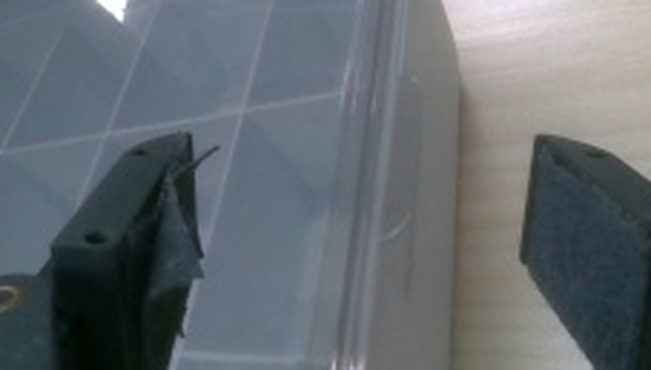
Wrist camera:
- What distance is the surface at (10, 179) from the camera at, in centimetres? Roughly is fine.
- 25 centimetres
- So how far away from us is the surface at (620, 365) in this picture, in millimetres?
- 80 millimetres
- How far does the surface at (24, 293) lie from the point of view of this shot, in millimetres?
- 67 millimetres
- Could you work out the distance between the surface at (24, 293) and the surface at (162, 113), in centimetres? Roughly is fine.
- 17 centimetres
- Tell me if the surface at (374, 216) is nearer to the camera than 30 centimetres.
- Yes
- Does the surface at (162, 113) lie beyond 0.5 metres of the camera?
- No
